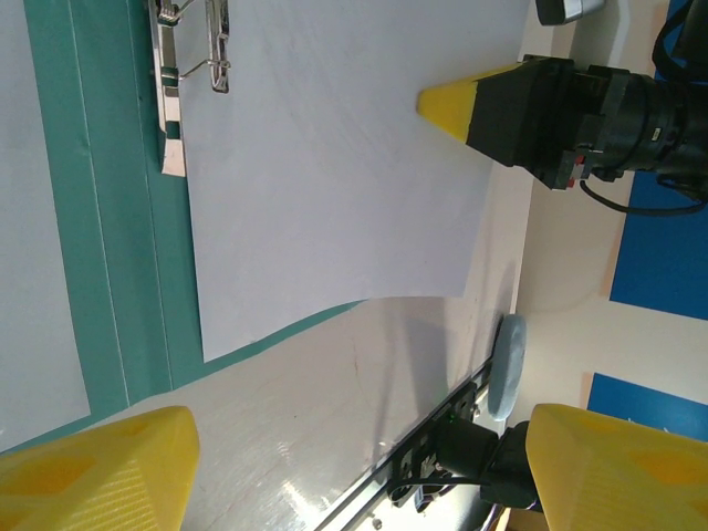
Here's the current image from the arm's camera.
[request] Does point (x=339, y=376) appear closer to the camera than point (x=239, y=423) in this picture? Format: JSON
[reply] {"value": false}
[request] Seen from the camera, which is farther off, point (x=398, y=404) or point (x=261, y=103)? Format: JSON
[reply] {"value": "point (x=398, y=404)"}
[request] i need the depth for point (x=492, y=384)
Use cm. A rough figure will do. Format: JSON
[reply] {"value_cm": 64}
